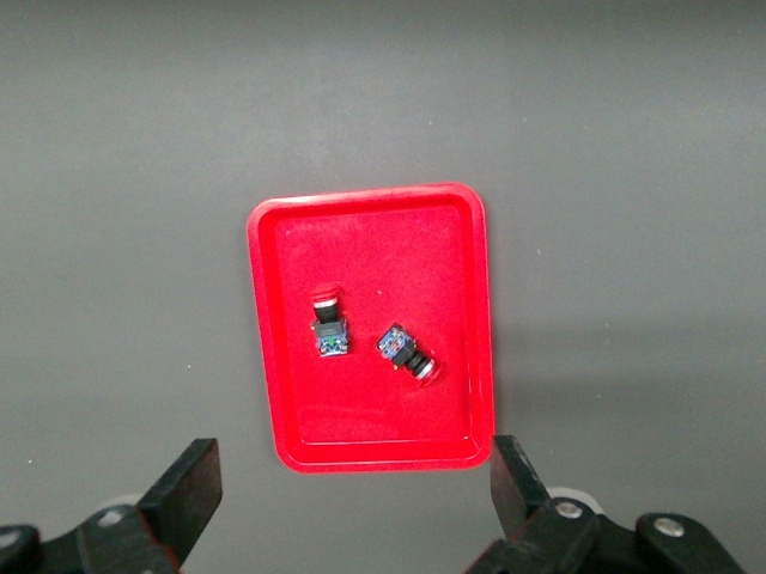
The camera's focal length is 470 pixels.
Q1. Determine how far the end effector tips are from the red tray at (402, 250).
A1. Estimated at 39.0cm.

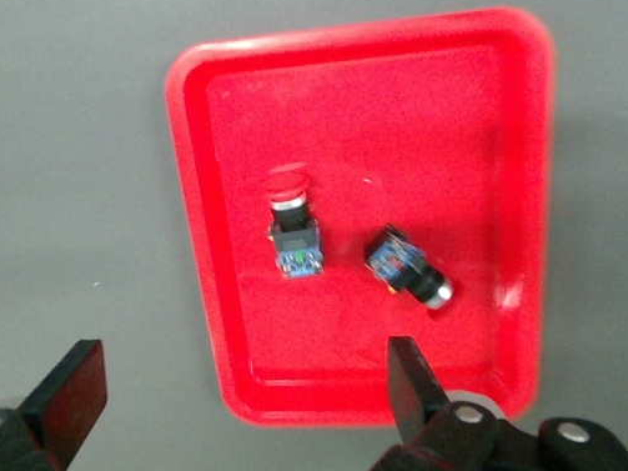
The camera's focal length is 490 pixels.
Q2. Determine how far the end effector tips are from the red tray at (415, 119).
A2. Estimated at 25.2cm.

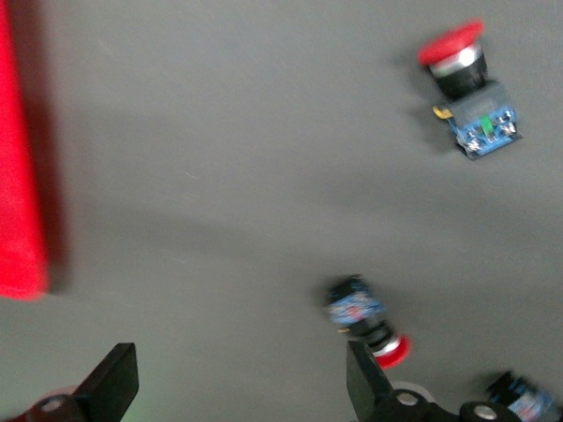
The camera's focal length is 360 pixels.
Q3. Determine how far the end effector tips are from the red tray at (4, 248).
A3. Estimated at 34.7cm.

